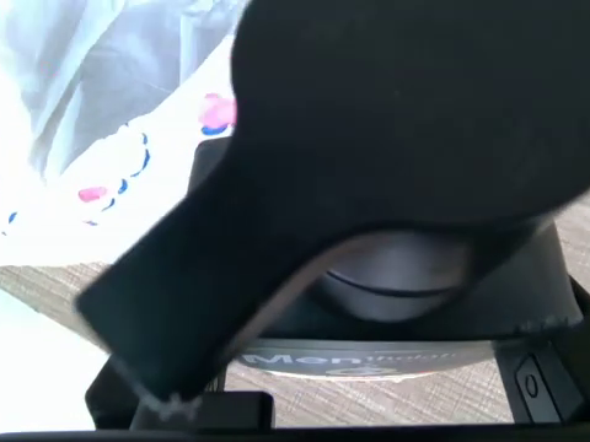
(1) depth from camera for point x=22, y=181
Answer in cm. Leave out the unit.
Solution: 25.6
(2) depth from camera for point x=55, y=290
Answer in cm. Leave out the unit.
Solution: 29.6
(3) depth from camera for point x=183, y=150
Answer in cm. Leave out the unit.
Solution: 20.6
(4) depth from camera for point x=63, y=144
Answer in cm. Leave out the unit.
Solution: 28.3
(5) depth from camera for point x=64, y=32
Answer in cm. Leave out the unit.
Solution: 28.6
